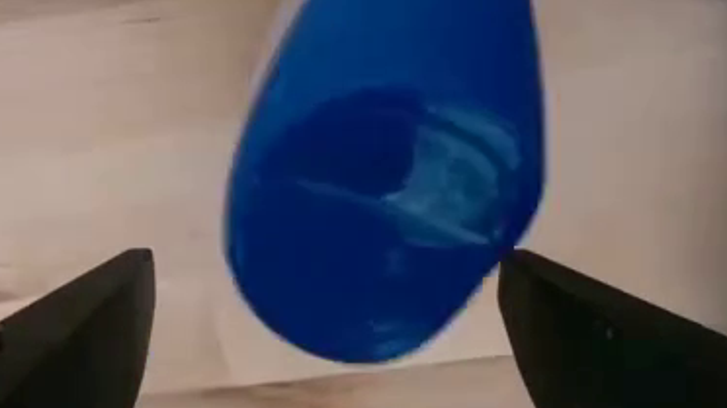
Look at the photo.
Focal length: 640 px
Query: In this picture, how far from the camera is the blue bottle located at (387, 129)? Report lengths in inches.
Result: 3.2 inches
Query: Depth of point (92, 285) from the viewer? Report lengths in inches.
Result: 3.3 inches
Query: How far away from the viewer does point (565, 284) sit? Report lengths in inches.
Result: 3.7 inches
